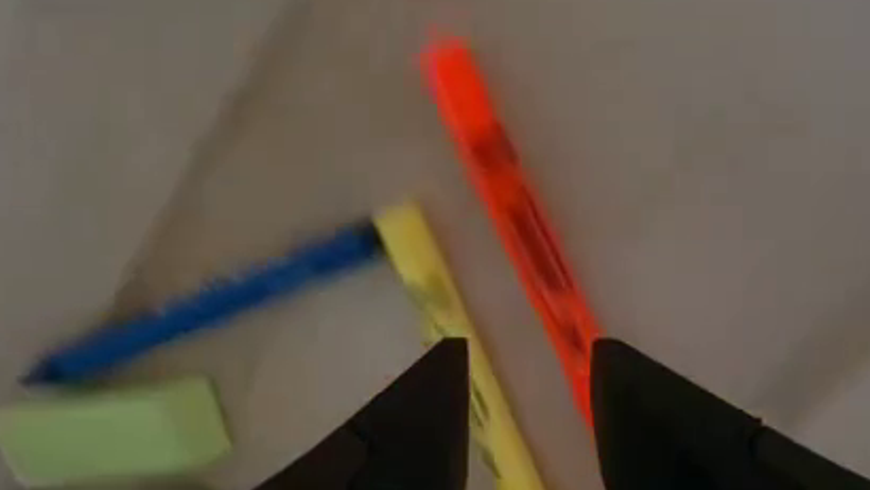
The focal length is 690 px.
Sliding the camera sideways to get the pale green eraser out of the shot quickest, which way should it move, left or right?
right
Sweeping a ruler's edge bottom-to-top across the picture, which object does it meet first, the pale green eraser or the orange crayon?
the pale green eraser
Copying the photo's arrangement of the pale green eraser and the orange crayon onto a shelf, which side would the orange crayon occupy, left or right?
right
